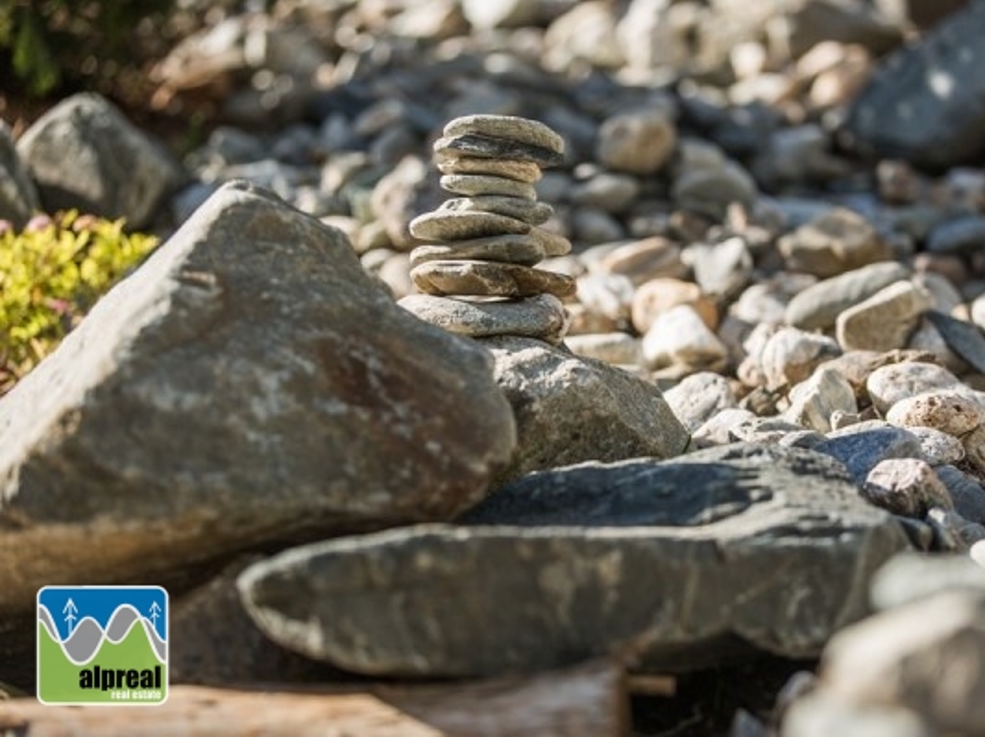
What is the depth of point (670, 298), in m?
5.742
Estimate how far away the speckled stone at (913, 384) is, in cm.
454.3
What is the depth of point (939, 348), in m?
5.180
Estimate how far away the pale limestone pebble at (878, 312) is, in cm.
520.7
